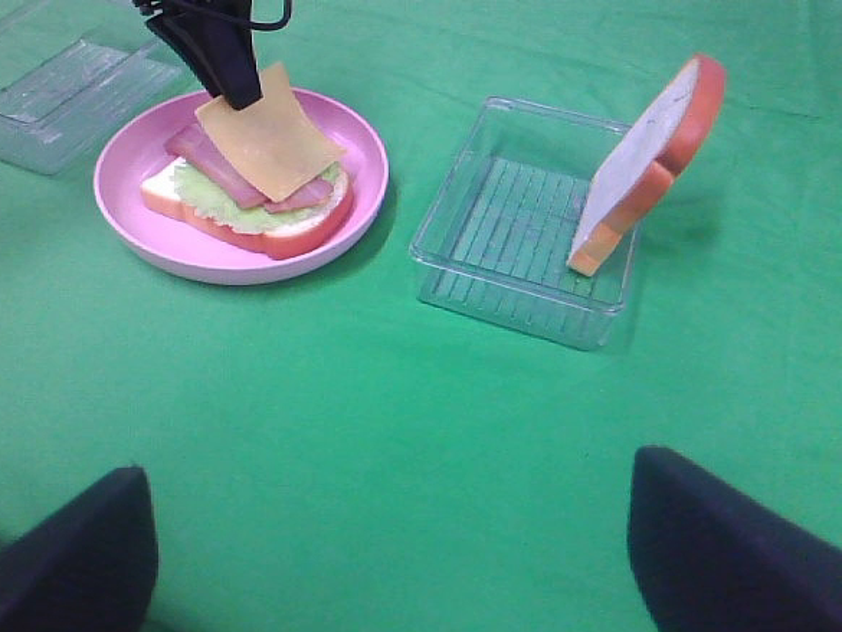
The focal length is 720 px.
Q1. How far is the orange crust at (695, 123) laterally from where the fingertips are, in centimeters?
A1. right by 18.4 cm

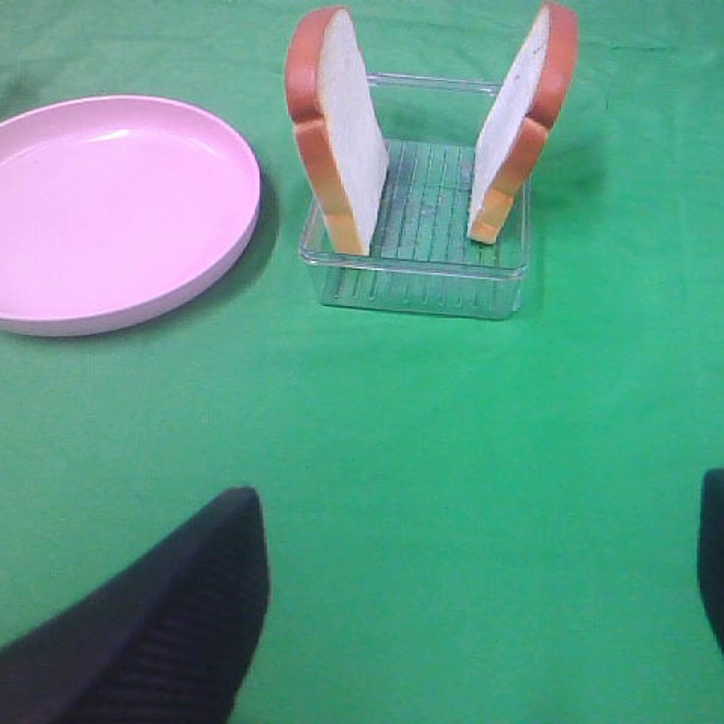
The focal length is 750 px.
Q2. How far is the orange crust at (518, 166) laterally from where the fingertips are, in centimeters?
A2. right by 3.5 cm

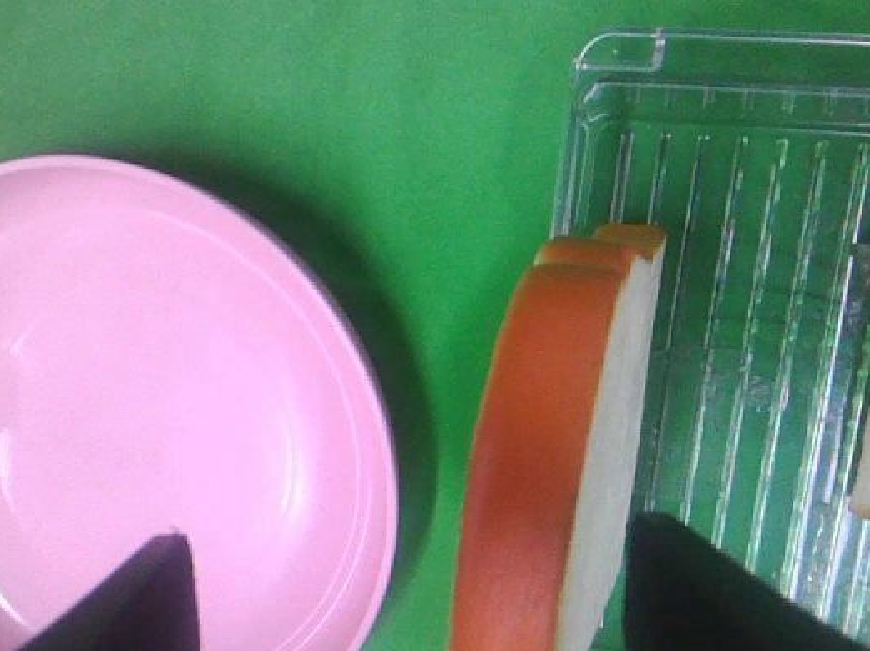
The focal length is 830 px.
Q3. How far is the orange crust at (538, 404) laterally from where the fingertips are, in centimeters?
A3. right by 2.7 cm

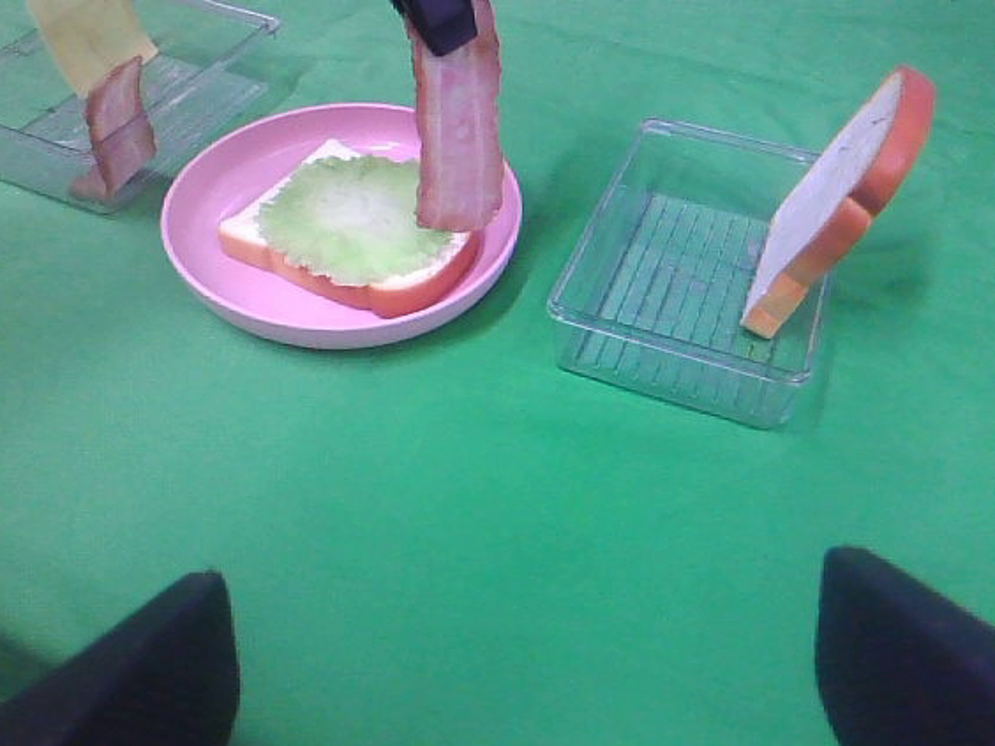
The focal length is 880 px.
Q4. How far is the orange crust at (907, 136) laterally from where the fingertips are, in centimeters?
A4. right by 18.9 cm

